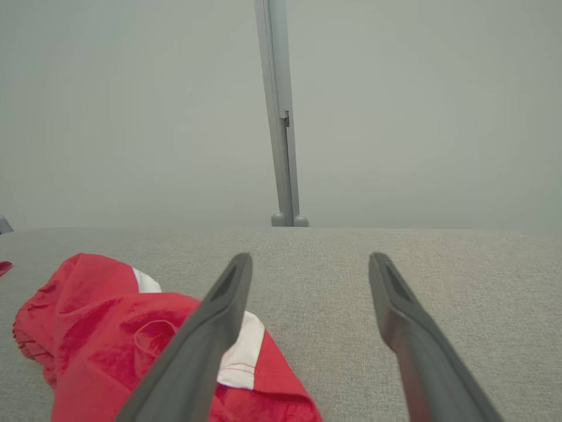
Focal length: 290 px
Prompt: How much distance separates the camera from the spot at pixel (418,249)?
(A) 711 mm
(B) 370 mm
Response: B

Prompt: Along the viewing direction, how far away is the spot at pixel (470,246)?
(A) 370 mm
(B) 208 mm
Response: A

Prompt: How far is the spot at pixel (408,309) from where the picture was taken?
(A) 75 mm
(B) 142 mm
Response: A

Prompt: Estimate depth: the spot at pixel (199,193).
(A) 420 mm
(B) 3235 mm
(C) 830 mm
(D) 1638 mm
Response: C

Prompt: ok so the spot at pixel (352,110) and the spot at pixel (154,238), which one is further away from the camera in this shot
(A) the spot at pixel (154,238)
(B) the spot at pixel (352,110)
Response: B

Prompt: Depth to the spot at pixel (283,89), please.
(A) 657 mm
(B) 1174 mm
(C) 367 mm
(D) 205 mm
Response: A

